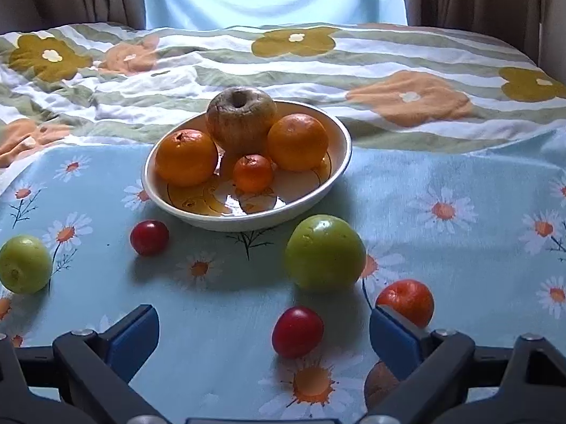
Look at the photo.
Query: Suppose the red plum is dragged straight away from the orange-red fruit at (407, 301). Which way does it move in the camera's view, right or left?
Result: left
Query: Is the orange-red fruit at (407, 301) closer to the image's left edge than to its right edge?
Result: no
